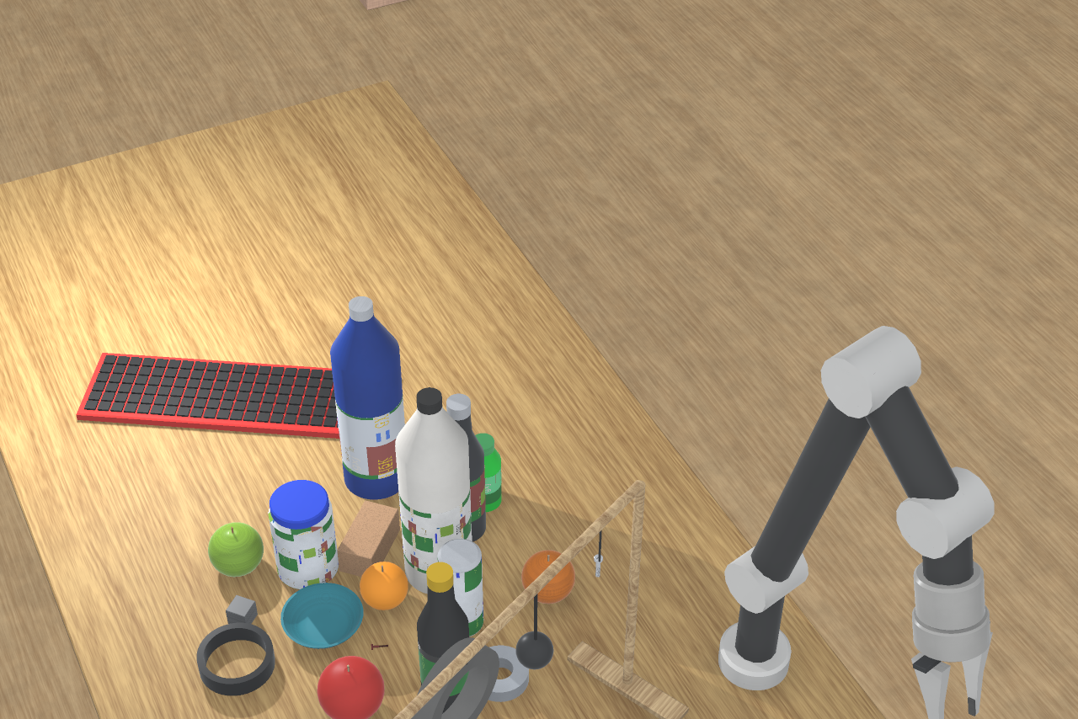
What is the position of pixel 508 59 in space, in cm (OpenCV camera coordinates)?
(-8.1, -79.6, 446.7)

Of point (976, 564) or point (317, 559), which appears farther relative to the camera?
point (317, 559)

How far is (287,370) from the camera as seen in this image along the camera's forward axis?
2.431 m

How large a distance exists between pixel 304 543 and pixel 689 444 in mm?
1464

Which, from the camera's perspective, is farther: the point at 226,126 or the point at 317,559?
the point at 226,126

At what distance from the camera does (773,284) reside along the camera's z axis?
12.447 feet

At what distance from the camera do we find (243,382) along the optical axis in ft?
7.929

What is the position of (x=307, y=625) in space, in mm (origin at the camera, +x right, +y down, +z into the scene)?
(-289, 333, 2110)

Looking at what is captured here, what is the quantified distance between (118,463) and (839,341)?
1.826 m

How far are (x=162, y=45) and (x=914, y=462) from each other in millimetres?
3318

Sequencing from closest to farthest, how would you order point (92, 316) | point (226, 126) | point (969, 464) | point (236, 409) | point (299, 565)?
point (299, 565) → point (236, 409) → point (92, 316) → point (226, 126) → point (969, 464)

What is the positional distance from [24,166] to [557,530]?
7.807ft

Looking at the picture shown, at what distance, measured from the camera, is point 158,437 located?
235.6cm

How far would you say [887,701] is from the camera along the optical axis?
2.965 m

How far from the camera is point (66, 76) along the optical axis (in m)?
4.402

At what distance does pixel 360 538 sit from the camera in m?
2.164

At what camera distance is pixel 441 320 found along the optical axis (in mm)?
2539
